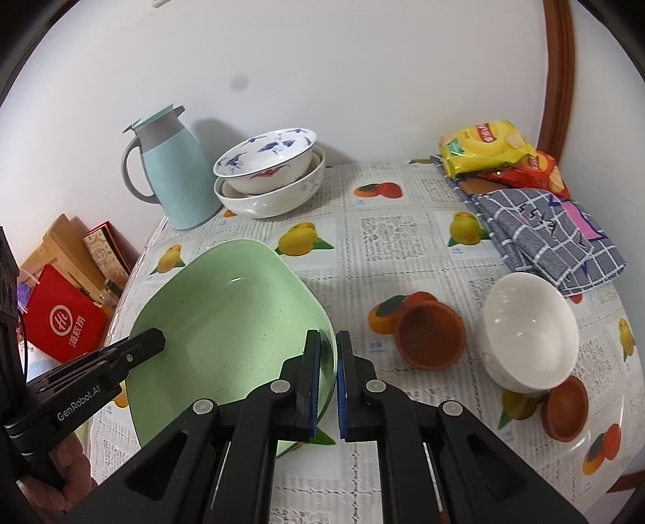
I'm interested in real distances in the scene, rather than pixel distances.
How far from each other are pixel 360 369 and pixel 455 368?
0.179 m

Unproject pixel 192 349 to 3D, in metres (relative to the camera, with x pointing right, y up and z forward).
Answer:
(-0.109, -0.060, 0.174)

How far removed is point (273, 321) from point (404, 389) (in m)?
0.142

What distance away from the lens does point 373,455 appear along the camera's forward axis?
176 millimetres

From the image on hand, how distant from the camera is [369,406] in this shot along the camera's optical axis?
0.073 m

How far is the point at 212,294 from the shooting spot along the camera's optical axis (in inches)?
7.44

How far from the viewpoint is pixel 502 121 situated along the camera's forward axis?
0.312 meters

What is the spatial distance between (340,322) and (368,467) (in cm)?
15.5

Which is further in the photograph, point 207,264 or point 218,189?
point 218,189

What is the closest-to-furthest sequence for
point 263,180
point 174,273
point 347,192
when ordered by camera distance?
point 263,180, point 174,273, point 347,192

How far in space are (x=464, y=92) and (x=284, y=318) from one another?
1.809 ft

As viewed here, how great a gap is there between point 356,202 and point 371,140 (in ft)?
0.592

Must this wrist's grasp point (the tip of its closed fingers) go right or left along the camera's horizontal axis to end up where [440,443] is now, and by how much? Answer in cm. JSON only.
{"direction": "right", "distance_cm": 3.3}

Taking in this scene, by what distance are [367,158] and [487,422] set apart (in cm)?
50.8

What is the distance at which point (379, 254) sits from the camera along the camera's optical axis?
0.316 metres

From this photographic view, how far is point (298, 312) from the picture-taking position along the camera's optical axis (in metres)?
0.156

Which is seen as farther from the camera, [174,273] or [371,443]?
[174,273]

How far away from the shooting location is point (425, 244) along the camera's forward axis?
316mm

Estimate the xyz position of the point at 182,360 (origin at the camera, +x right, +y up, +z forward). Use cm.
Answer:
(-11.7, -6.9, 16.8)

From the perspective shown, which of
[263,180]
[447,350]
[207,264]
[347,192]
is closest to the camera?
[207,264]

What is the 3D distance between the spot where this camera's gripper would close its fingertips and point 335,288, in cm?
16.6

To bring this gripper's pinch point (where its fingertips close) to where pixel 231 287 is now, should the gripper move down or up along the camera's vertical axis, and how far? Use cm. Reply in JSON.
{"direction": "up", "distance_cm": 2.6}

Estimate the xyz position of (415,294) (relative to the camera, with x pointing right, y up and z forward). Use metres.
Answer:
(0.100, -0.022, 0.271)

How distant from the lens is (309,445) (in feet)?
0.622

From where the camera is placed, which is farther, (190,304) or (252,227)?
(252,227)

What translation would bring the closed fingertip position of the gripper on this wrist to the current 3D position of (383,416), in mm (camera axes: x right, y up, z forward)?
(16, -6, -64)

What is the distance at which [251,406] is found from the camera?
0.066 meters
